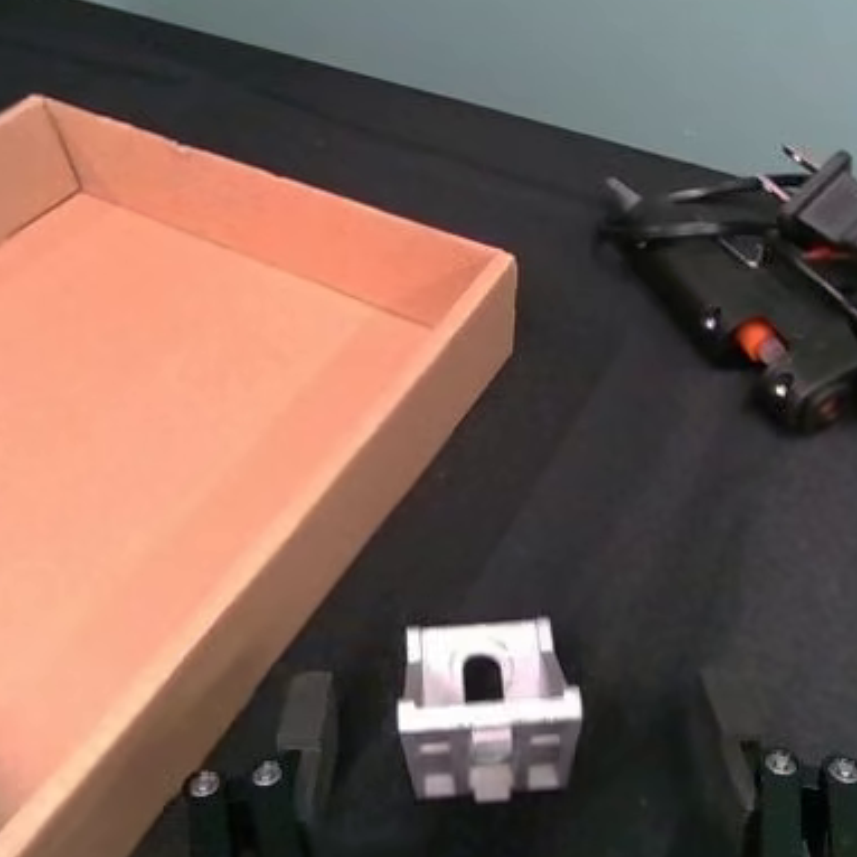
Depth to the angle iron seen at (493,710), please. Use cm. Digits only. 16.7
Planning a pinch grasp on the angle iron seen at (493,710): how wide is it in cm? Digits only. 3.6
